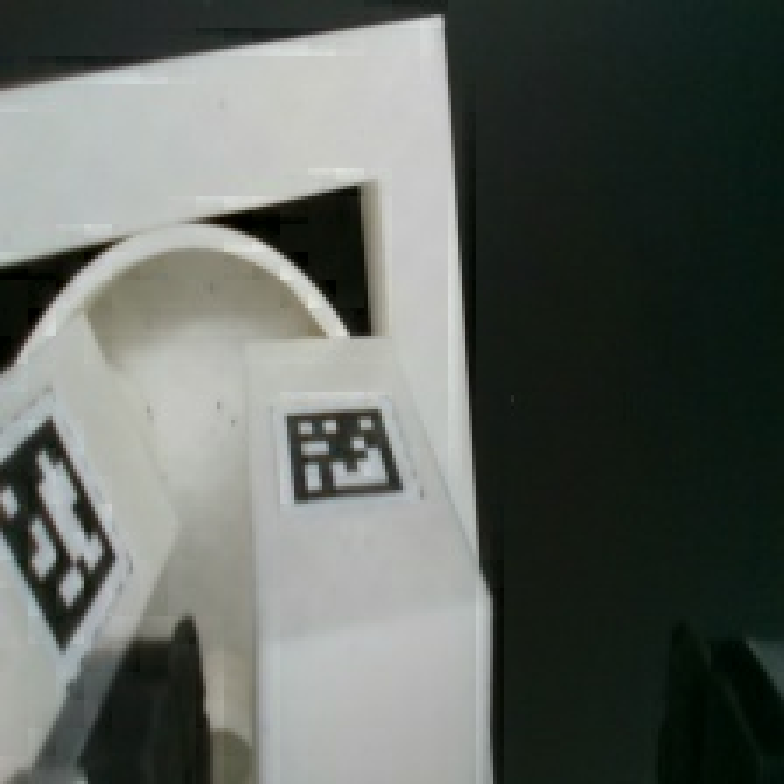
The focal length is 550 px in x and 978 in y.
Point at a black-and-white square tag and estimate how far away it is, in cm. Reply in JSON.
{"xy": [337, 446], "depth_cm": 11.0}
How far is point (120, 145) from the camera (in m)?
0.12
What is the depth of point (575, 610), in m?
0.20
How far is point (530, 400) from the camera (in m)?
0.19
